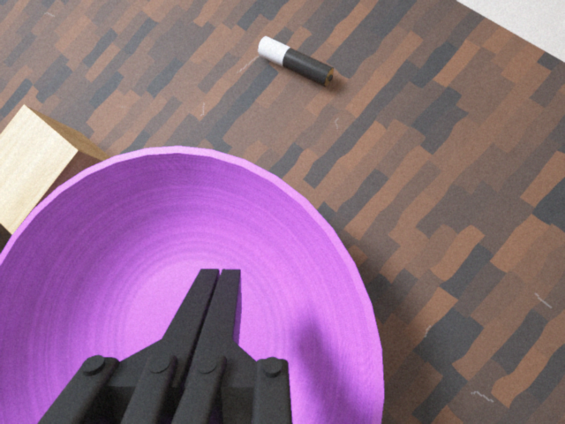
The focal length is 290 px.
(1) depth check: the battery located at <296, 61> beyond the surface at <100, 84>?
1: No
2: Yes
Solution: 1
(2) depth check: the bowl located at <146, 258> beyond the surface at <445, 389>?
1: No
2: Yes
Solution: 2
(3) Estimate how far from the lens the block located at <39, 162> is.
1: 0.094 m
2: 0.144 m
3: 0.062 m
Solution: 2
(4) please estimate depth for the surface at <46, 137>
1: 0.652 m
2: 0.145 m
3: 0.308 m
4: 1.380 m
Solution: 2
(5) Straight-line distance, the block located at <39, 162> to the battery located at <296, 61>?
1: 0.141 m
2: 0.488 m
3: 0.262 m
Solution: 1
